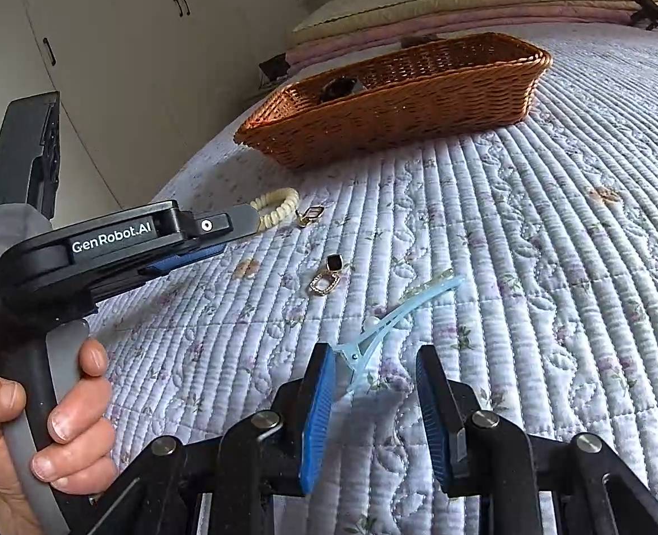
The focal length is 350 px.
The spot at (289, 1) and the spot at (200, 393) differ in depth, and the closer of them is the spot at (200, 393).
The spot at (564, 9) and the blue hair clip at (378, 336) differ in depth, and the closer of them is the blue hair clip at (378, 336).
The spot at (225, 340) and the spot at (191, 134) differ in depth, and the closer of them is the spot at (225, 340).
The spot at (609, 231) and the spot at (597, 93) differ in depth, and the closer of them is the spot at (609, 231).
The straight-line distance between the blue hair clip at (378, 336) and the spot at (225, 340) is 90 millimetres.
